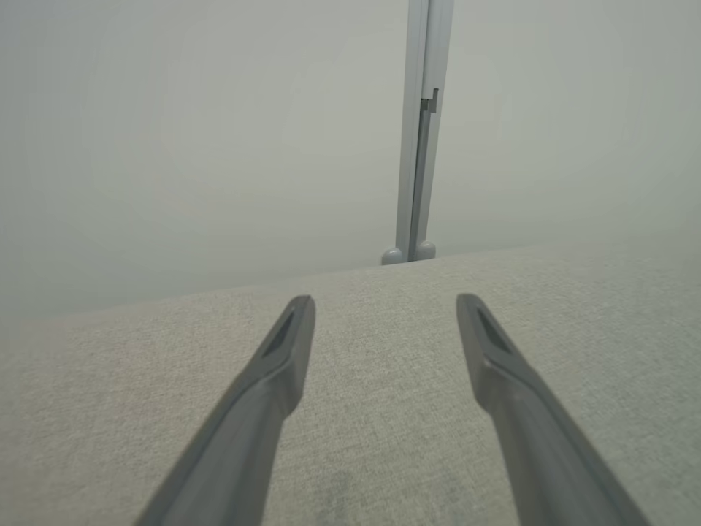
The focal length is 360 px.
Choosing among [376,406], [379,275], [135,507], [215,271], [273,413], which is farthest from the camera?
[215,271]

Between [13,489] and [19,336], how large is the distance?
147 mm

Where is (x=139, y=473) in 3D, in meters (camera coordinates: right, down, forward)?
(-0.094, 0.095, 0.163)

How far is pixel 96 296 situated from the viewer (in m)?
0.572

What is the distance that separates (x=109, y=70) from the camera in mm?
459

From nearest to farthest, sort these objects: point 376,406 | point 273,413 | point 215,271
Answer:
1. point 273,413
2. point 376,406
3. point 215,271

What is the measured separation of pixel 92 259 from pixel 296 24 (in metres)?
0.436

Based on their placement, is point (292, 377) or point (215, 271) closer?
point (292, 377)

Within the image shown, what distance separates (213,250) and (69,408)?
403mm

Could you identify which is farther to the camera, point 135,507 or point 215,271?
point 215,271

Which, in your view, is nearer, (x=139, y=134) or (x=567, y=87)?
(x=139, y=134)

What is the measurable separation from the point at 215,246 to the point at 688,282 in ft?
2.001

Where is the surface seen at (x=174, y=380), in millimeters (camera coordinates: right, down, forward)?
(-102, 69, 215)

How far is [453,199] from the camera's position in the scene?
25.98 inches

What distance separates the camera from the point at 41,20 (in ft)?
1.388

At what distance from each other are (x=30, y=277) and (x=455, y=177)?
0.675m

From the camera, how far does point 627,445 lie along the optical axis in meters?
0.154

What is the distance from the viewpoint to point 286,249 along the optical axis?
617 millimetres

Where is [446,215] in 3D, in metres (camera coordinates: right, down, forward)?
(0.186, -0.093, 0.673)

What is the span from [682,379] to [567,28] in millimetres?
619

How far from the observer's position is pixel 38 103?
45.7cm

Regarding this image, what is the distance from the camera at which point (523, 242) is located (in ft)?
2.437

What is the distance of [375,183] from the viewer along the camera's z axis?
0.602 metres
